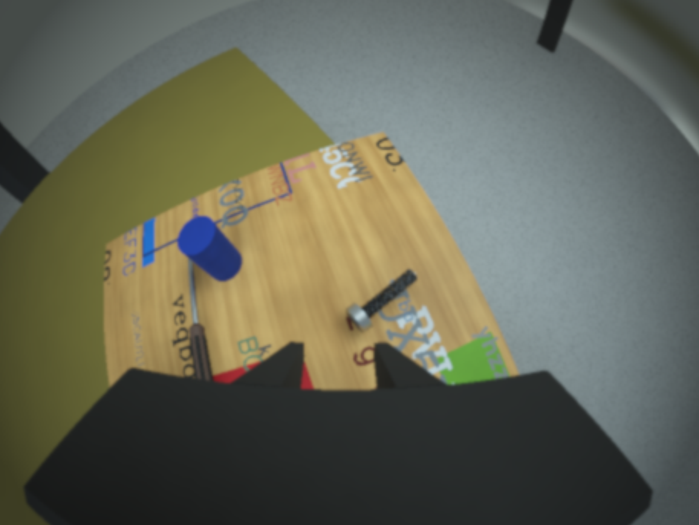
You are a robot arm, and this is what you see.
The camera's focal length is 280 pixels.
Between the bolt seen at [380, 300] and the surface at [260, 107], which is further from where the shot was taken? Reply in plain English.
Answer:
Between the surface at [260, 107] and the bolt seen at [380, 300], the greater distance from the camera belongs to the surface at [260, 107].
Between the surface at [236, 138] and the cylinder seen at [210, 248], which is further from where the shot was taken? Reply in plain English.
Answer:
Between the cylinder seen at [210, 248] and the surface at [236, 138], the greater distance from the camera belongs to the surface at [236, 138].
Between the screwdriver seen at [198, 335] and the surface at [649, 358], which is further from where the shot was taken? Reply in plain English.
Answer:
Between the surface at [649, 358] and the screwdriver seen at [198, 335], the greater distance from the camera belongs to the surface at [649, 358].
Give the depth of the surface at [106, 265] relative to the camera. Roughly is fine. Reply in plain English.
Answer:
From where the picture was taken, the surface at [106, 265] is about 21 cm away.
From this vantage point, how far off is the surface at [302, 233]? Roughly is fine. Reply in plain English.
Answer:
In this image, the depth of the surface at [302, 233] is roughly 21 cm.
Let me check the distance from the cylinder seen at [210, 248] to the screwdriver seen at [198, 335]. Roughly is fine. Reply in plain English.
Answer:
Straight-line distance, the cylinder seen at [210, 248] to the screwdriver seen at [198, 335]: 6 cm.
